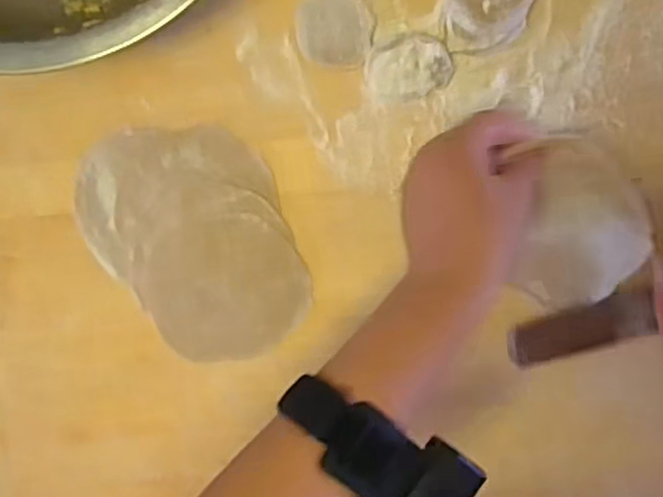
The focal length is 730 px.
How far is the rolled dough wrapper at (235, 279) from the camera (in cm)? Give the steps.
Edges: (137, 287), (312, 287)
True span ≈ 11.4 cm
Apparent span = 312 - 137 = 175 px
Depth = focal length × true span / apparent span = 730 × 11.4 / 175 = 47.6 cm
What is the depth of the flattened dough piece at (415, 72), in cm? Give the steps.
Edges: (364, 70), (455, 70)
True span ≈ 5.4 cm
Apparent span = 455 - 364 = 91 px
Depth = focal length × true span / apparent span = 730 × 5.4 / 91 = 43.3 cm
